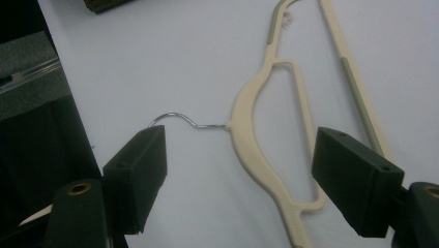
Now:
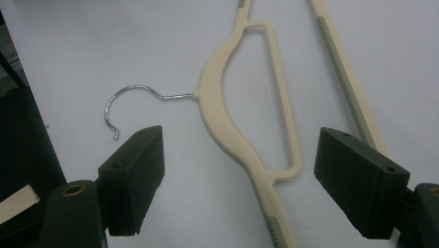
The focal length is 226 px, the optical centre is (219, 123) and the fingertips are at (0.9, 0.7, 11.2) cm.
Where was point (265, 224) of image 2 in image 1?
out of view
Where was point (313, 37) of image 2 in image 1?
[336, 77]
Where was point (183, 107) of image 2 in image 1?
[216, 137]
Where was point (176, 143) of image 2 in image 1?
[209, 170]
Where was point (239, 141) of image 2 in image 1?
[269, 172]
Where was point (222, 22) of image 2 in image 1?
[251, 57]
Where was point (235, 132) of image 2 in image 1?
[265, 164]
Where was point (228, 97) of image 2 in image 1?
[258, 129]
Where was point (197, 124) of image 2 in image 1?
[229, 154]
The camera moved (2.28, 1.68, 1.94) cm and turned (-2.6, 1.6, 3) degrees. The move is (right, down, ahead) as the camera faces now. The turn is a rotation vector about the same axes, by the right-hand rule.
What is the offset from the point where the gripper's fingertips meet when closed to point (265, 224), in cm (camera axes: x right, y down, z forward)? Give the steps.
In image 1: out of view, so can't triangulate
Depth by eye ≈ 14.7 cm
Right of the camera = (x − centre x) × depth ÷ focal length = (265 − 219) × 14.7 ÷ 226 = 3.0 cm
Down from the camera = (y − centre y) × depth ÷ focal length = (224 − 123) × 14.7 ÷ 226 = 6.6 cm
From the fingertips = (right, down, depth) − fingertips = (3.0, 6.6, 14.7) − (0.9, 0.7, 11.2) = (2.1, 5.9, 3.5) cm
Between the fingers? no
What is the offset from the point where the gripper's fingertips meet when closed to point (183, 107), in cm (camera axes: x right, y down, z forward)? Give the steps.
In image 1: (216, 137)
Lens distortion: small
With the camera's turn undone = (216, 137) rotated by (2.6, -1.6, -3) degrees = (210, 127)
Shift in x = 210 − 183 = 27 px
Pixels from centre = 210 − 219 = -9 px
Depth = (focal length × move right − pixels from centre × move ahead) ÷ shift = (226 × 2.28 − (-9) × 1.94) ÷ 27 = (515.28 − (-17.46)) ÷ 27 = 532.74 ÷ 27 = 19.7 cm
Right of the camera = (x − centre x) × depth ÷ focal length = (183 − 219) × 19.7 ÷ 226 = -3.1 cm
Down from the camera = (y − centre y) × depth ÷ focal length = (107 − 123) × 19.7 ÷ 226 = -1.4 cm
From the fingertips = (right, down, depth) − fingertips = (-3.1, -1.4, 19.7) − (0.9, 0.7, 11.2) = (-4.0, -2.1, 8.5) cm
Between the fingers? no
